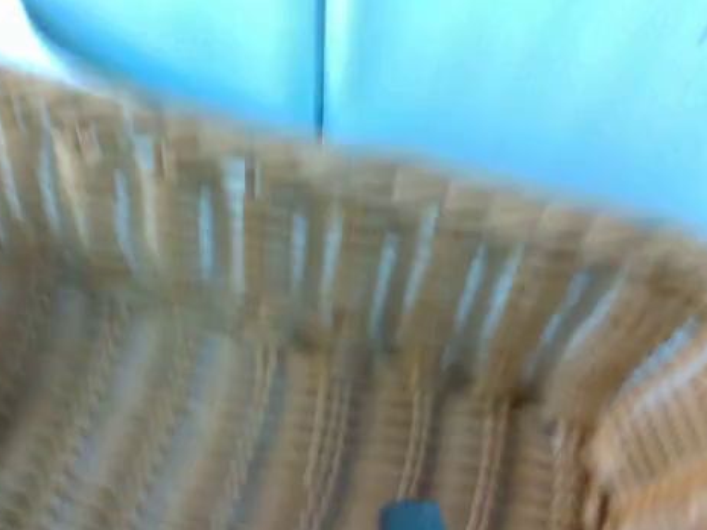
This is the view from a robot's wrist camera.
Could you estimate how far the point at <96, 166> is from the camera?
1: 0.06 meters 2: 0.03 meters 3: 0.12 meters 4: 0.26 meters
4
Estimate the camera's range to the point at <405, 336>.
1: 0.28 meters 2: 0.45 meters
1
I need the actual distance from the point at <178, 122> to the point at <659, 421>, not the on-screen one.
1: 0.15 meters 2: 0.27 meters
1
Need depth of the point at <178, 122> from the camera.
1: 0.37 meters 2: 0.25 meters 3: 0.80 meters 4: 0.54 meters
2
